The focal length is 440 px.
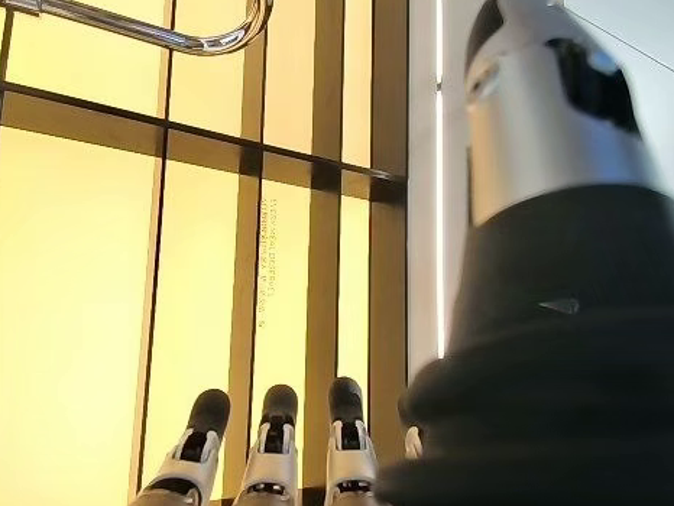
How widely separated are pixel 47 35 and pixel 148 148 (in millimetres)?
205

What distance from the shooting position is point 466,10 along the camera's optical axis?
30.68 inches

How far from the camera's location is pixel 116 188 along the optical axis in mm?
661

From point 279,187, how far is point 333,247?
0.150m

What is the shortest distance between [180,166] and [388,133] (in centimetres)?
41.8

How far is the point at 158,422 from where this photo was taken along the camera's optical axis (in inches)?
25.27

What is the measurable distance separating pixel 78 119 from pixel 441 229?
57.6 centimetres

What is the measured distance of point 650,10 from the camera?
70.9 cm

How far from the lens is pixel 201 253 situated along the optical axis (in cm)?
71.3

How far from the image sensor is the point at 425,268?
783mm

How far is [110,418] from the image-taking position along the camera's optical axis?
611 mm

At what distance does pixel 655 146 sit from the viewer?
67.3 cm

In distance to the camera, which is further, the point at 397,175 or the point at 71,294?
the point at 397,175

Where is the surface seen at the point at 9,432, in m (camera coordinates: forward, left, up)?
(0.550, 0.435, -0.239)

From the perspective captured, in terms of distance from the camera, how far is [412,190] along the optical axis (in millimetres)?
834

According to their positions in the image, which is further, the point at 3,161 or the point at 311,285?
the point at 311,285

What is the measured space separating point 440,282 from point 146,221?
1.587 feet

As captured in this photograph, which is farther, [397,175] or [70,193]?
[397,175]

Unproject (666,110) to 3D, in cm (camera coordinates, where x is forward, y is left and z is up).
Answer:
(69.5, -47.2, 20.3)

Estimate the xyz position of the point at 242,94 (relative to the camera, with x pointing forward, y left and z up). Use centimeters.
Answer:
(78.6, 16.5, 27.5)

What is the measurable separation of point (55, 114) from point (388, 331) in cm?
64.1
